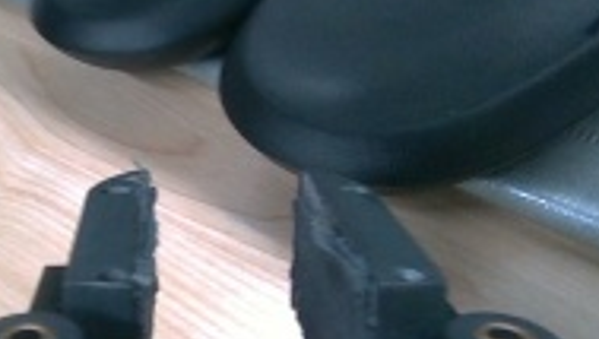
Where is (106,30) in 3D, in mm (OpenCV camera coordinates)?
(-58, -42, 202)

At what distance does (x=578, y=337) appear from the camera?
165 millimetres

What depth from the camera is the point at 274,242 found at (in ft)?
0.62

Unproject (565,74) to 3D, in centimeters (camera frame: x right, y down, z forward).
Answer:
(5.7, -2.1, 16.6)

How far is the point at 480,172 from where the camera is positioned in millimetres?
169

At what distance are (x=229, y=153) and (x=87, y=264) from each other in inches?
5.42

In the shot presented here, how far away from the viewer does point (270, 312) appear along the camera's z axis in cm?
17.8

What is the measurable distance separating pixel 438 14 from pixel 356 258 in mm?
112

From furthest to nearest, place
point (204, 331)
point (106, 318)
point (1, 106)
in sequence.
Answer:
1. point (1, 106)
2. point (204, 331)
3. point (106, 318)

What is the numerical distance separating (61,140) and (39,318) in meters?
0.17

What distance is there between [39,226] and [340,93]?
0.10 m

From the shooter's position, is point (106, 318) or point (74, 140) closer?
point (106, 318)

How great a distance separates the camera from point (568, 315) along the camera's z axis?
0.17 metres

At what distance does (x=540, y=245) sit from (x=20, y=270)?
0.466 ft

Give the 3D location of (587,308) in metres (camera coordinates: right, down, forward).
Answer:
(0.063, 0.032, 0.168)

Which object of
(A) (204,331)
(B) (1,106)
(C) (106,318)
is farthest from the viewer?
(B) (1,106)

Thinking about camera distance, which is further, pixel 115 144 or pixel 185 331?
pixel 115 144

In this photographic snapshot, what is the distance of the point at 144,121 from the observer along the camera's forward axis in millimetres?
224

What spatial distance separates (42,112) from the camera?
23.5cm

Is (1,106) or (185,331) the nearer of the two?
(185,331)

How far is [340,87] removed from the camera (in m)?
0.17

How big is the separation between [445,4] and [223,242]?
84 mm

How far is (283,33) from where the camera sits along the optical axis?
0.18 m
